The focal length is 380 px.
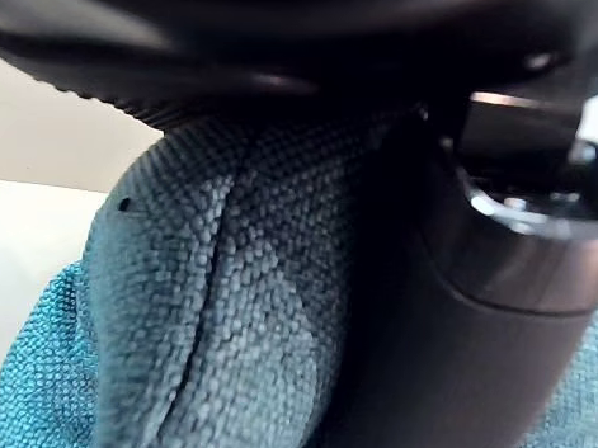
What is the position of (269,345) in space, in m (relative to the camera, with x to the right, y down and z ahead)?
(-0.004, 0.017, 0.051)

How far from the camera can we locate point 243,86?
0.053 m

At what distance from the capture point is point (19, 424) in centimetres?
8.0

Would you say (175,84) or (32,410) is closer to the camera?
(175,84)

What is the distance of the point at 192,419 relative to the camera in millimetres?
48

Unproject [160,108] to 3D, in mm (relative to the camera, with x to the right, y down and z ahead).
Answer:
(-23, -19, 61)

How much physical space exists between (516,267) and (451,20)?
0.030m

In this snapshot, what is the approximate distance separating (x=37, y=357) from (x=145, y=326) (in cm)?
5.5

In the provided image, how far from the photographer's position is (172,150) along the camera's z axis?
59mm

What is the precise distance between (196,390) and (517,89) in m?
0.057

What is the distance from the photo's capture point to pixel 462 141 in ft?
0.169

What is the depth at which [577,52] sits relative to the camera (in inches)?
1.90

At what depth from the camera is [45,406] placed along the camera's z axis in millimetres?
81

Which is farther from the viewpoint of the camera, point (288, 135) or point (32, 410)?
point (32, 410)

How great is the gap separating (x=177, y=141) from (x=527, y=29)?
0.049 metres

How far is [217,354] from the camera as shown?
1.92 inches

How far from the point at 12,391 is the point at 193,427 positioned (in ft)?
0.207

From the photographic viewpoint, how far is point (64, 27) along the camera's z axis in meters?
0.047

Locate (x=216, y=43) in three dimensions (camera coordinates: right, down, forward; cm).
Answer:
(-1.0, -2.3, 4.7)
